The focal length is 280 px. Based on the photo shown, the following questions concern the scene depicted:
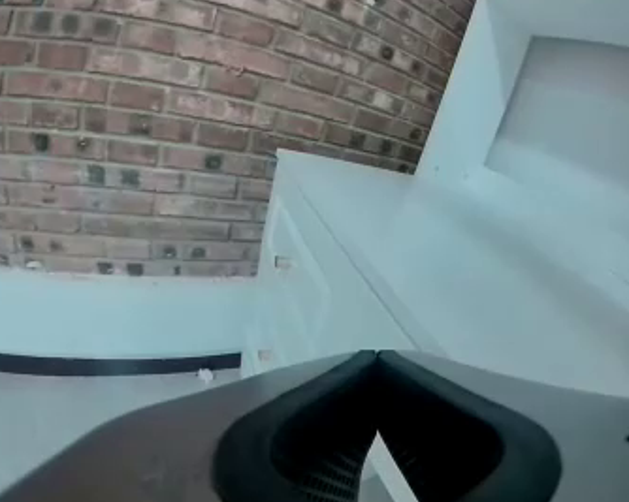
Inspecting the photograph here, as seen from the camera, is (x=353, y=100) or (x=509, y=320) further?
(x=353, y=100)

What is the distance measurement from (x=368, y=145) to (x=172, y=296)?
0.647m

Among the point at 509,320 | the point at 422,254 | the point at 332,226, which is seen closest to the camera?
the point at 509,320

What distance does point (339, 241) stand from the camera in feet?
0.957

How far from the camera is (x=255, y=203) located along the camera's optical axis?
2.305ft

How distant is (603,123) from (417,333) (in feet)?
2.480

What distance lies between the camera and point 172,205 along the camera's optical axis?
63.4 cm

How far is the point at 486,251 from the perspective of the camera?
0.329m

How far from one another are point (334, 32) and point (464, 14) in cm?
40.7

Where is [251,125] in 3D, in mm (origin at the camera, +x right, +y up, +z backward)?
(-145, 272, -591)

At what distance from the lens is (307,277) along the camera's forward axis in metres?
0.382

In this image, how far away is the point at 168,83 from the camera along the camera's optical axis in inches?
19.25

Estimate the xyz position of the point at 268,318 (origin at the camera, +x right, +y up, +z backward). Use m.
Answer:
(-0.092, -0.134, -0.568)

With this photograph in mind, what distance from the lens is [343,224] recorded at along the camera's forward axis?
30.2 cm

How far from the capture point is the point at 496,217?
51.6cm

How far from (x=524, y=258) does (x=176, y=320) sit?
82.4 cm

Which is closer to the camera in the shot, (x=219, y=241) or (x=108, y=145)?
(x=108, y=145)

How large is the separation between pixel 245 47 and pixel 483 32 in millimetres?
541

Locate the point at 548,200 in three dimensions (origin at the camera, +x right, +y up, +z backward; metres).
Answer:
(0.546, 0.109, -0.522)

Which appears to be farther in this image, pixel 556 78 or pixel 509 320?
pixel 556 78

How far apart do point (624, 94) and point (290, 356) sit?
924mm

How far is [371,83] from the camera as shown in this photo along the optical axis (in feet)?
2.018

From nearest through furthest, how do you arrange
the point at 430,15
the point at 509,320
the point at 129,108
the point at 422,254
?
the point at 509,320, the point at 422,254, the point at 129,108, the point at 430,15
